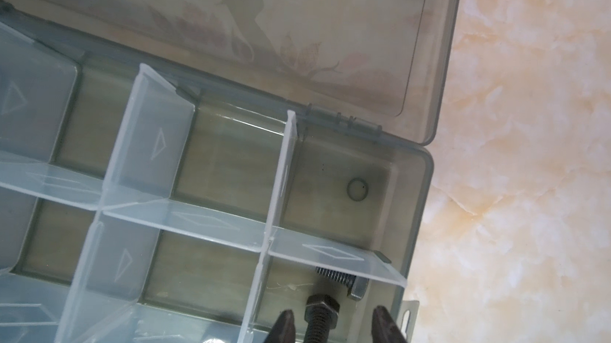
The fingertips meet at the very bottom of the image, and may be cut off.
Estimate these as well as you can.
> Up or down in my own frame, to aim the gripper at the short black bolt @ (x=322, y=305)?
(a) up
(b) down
b
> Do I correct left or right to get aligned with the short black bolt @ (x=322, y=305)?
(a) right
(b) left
b
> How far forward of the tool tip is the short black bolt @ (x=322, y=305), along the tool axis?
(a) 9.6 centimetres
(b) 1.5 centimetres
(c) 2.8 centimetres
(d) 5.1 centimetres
d
